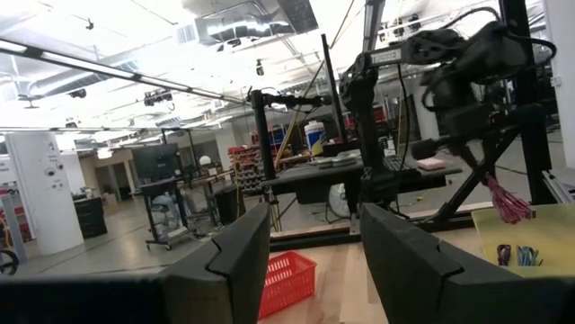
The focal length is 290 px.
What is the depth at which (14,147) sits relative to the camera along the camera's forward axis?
11.790 ft

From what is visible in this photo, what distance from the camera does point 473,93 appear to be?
1.465ft

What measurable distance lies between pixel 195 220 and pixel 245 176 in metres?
0.87

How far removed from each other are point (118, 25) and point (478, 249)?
3740 mm

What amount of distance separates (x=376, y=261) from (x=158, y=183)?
3.87 metres

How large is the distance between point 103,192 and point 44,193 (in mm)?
904

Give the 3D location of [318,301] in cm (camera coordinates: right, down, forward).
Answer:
(5.0, 24.1, 51.3)

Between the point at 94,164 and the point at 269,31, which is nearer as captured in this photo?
the point at 269,31

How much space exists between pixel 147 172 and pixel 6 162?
1.87 metres

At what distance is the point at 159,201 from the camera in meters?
3.65

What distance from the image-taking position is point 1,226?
11.440ft

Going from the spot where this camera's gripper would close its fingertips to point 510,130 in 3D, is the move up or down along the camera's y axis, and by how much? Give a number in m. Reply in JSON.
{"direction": "up", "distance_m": 0.089}

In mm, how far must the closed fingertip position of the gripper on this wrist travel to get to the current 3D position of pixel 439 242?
46

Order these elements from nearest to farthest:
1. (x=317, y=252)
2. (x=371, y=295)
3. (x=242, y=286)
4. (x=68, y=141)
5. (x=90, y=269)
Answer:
(x=242, y=286), (x=371, y=295), (x=317, y=252), (x=90, y=269), (x=68, y=141)

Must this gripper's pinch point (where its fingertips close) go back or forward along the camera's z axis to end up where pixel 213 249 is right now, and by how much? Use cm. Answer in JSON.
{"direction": "back", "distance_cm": 4.1}

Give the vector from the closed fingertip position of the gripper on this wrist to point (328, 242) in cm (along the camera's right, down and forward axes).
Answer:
(8.9, 18.1, 64.0)

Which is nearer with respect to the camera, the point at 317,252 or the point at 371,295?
the point at 371,295

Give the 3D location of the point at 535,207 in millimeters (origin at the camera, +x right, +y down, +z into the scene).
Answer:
(466, 81, 545)

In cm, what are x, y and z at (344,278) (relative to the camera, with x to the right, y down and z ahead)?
(10.6, 22.1, 56.5)

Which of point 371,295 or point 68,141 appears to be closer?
point 371,295

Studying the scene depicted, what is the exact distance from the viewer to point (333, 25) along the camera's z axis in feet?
11.75

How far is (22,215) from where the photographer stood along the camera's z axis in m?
3.74

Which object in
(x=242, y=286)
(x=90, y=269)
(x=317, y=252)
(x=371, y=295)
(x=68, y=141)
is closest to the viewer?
(x=242, y=286)

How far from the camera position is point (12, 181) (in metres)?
3.72

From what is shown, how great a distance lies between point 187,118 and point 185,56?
3.746 ft

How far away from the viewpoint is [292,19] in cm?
328.4

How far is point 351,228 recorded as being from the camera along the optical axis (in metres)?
0.77
